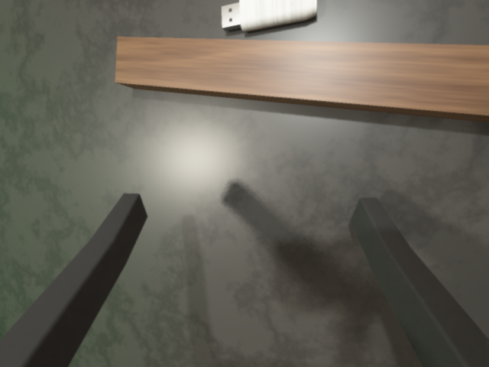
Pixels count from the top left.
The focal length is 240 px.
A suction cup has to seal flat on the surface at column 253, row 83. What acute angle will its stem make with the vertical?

0°

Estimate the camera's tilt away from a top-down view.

19°

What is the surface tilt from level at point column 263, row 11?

1°

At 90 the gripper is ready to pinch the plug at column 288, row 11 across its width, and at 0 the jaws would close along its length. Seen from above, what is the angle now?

3°

